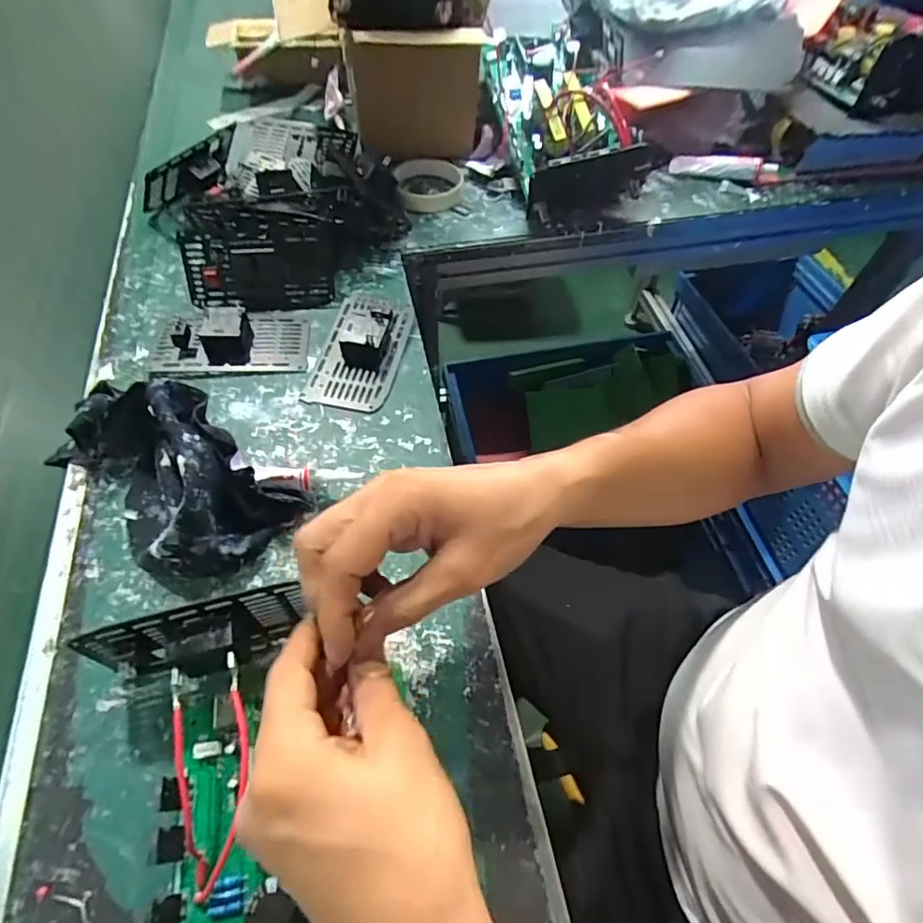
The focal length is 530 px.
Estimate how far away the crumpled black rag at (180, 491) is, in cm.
37.2
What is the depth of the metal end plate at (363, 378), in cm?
47.2
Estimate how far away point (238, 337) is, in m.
0.46
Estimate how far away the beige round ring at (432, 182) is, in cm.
61.9
